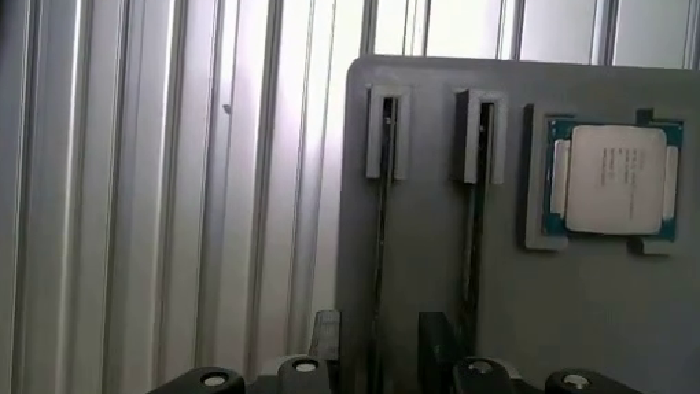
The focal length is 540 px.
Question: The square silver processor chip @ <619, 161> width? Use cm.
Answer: 3.8

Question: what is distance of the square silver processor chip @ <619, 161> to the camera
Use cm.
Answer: 20.8

